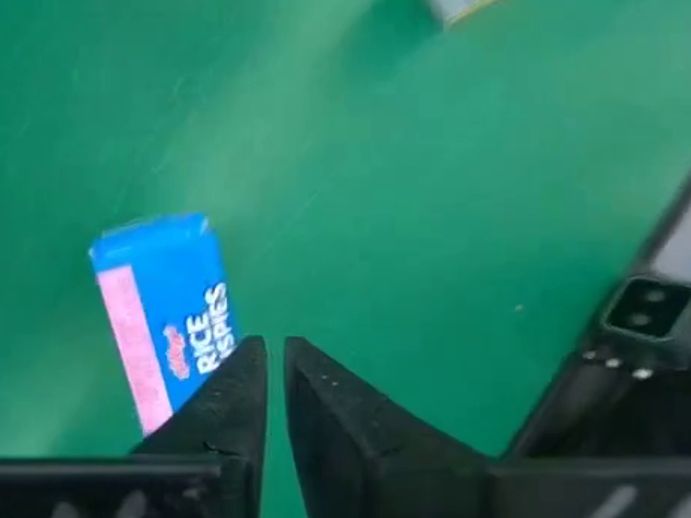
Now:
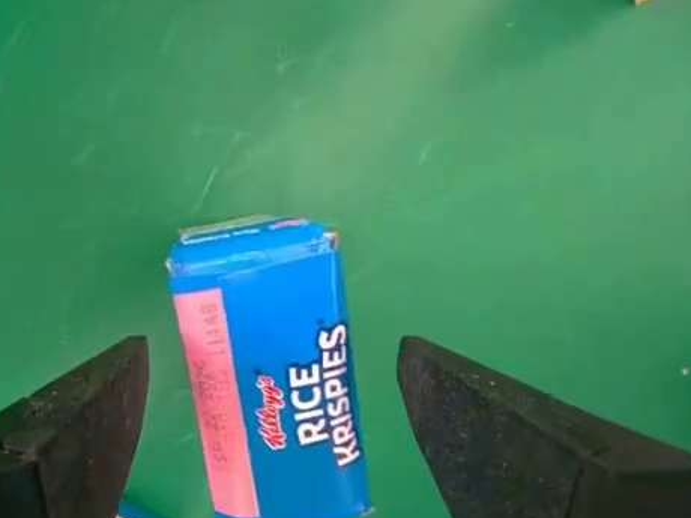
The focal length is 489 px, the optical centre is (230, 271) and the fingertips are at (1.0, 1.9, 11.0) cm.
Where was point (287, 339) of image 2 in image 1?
[182, 297]
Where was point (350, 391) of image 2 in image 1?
[233, 329]
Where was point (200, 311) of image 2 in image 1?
[117, 283]
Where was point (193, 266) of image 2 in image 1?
[109, 252]
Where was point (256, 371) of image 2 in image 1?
[162, 323]
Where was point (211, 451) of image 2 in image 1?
[136, 386]
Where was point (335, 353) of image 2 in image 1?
[219, 303]
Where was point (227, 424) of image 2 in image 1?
[146, 364]
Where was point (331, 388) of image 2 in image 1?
[218, 330]
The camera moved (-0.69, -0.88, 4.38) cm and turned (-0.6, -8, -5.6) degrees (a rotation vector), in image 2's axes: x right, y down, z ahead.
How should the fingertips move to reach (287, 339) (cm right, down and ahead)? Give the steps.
In image 1: (182, 297)
Lens distortion: small
With the camera's turn undone = (182, 297) rotated by (0.6, 8, 5.6) degrees = (248, 290)
Disparity in y = 290 - 339 = -49 px
Pixels from centre = 290 - 271 = 19 px
Depth = (focal length * move down - pixels from centre * move ahead) / disparity = (489 * (-0.88) - 19 * 4.38) / (-49) = (-430.32 - 83.22) / (-49) = -513.54 / (-49) = 10.5 cm
Right of the camera = (x - centre x) * depth / focal length = (287 - 230) * 10.5 / 489 = 1.2 cm
Down from the camera = (y - centre y) * depth / focal length = (339 - 271) * 10.5 / 489 = 1.5 cm
Offset = (right, down, depth) - fingertips = (1.2, 1.5, 10.5) - (1.0, 1.9, 11.0) = (0.2, -0.4, -0.5) cm
Between the fingers? yes
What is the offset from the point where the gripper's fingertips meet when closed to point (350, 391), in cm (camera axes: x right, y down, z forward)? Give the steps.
In image 1: (233, 329)
Lens distortion: small
With the camera's turn undone = (233, 329) rotated by (0.6, 8, 5.6) degrees = (296, 328)
Disparity in y = 328 - 391 = -63 px
Pixels from centre = 328 - 271 = 57 px
Depth = (focal length * move down - pixels from centre * move ahead) / disparity = (489 * (-0.88) - 57 * 4.38) / (-63) = (-430.32 - 249.66) / (-63) = -679.98 / (-63) = 10.8 cm
Right of the camera = (x - centre x) * depth / focal length = (350 - 230) * 10.8 / 489 = 2.7 cm
Down from the camera = (y - centre y) * depth / focal length = (391 - 271) * 10.8 / 489 = 2.7 cm
Offset = (right, down, depth) - fingertips = (2.7, 2.7, 10.8) - (1.0, 1.9, 11.0) = (1.7, 0.8, -0.2) cm
Between the fingers? yes
